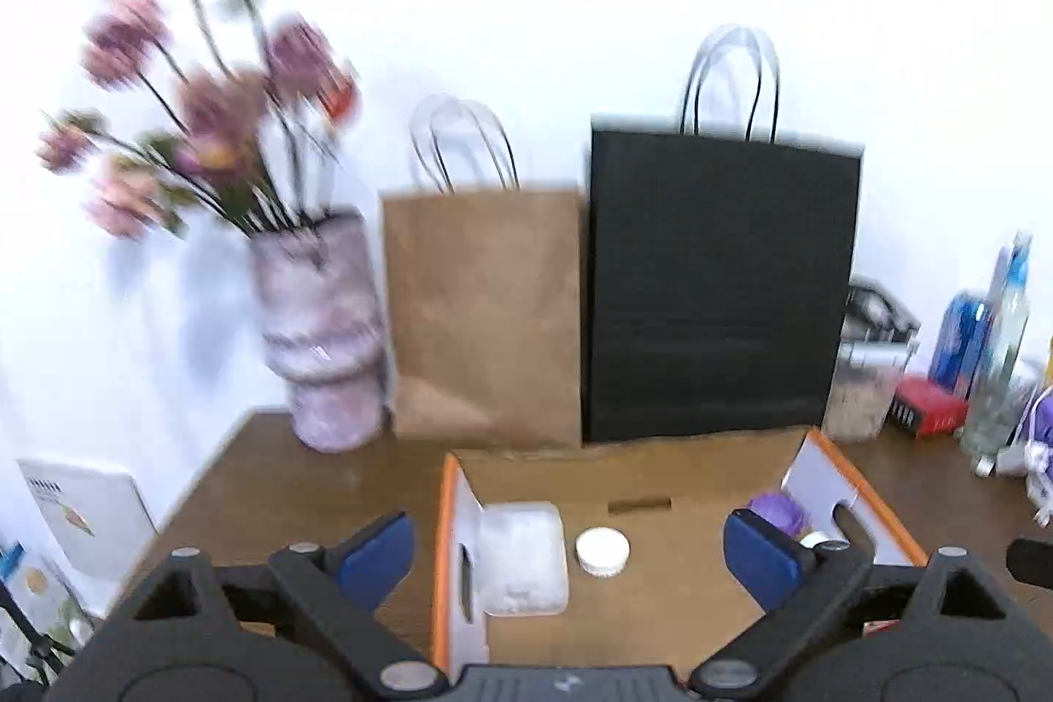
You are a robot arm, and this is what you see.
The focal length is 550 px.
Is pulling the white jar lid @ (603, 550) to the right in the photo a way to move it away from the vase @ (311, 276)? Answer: yes
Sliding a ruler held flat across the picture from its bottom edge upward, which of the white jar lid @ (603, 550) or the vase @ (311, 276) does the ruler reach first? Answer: the white jar lid
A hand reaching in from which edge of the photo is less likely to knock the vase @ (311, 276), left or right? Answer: right
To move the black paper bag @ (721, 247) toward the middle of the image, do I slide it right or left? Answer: left
